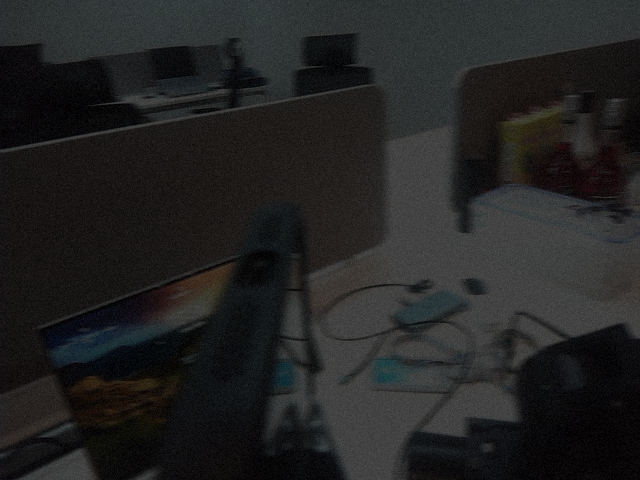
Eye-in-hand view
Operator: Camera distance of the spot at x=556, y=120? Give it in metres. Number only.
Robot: 1.026
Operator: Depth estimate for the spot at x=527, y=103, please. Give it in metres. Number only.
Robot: 1.077
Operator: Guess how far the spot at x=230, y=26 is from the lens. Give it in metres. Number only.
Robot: 4.777
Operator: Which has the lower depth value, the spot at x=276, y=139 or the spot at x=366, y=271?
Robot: spot at x=276, y=139
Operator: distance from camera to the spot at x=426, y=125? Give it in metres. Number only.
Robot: 2.969
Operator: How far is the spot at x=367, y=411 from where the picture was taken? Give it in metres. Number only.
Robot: 0.578
